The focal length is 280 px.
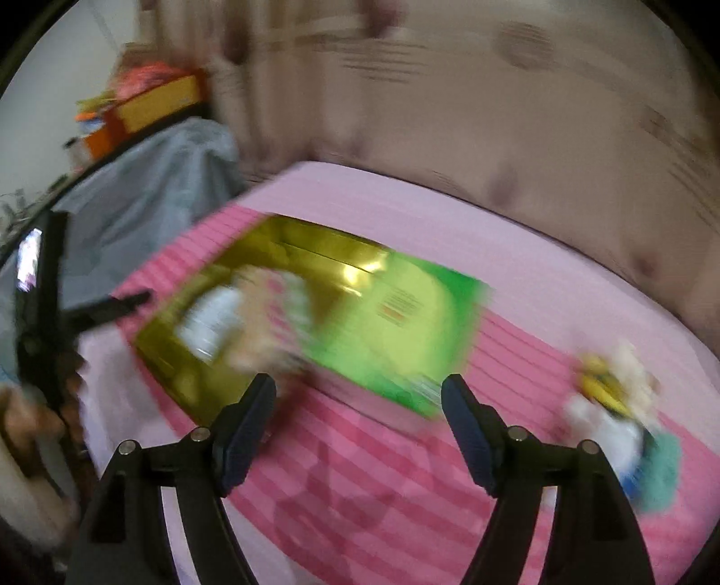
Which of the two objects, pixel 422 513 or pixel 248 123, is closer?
pixel 422 513

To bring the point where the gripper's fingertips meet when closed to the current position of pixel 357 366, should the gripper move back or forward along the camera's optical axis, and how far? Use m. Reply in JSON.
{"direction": "forward", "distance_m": 0.053}

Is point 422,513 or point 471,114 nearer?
point 422,513

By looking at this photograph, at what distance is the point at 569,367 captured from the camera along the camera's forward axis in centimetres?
22.7

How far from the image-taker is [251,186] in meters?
0.621

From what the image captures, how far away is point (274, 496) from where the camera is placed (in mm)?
174

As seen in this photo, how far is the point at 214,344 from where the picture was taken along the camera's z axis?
0.824ft

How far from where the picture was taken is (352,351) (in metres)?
0.189

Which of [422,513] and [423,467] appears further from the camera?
[423,467]

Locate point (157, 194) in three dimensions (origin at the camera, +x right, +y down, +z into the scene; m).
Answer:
(-0.589, -0.329, 0.607)

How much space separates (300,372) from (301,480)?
89 millimetres

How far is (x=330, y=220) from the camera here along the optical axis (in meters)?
0.400

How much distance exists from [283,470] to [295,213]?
36.5 cm

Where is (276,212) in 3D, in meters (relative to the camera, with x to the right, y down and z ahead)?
(-0.135, -0.157, 0.427)

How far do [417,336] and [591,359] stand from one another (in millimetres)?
196

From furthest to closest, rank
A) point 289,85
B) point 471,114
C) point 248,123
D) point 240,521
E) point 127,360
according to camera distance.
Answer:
point 248,123
point 289,85
point 471,114
point 127,360
point 240,521

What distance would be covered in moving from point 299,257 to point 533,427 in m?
0.323

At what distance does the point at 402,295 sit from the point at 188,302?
0.234 meters

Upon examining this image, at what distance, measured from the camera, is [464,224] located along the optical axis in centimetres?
38.4

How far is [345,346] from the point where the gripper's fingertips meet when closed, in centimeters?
6.5

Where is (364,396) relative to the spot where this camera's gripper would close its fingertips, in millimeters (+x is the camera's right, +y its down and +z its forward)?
(3, 25, 53)

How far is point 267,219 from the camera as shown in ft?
1.080

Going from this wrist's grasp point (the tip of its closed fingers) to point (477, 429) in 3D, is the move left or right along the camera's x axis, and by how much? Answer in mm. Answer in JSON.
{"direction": "right", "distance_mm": 36}

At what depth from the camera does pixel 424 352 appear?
7.31 inches

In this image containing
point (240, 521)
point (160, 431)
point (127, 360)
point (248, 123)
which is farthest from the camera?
point (248, 123)

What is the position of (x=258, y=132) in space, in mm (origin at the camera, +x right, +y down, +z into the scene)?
(-213, -370, 475)

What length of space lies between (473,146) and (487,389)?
342 millimetres
